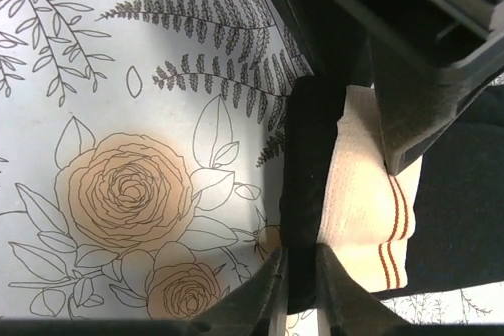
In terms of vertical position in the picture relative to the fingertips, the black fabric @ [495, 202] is further up.
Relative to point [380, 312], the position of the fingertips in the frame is higher.
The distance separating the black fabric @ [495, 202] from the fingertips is 108 mm.
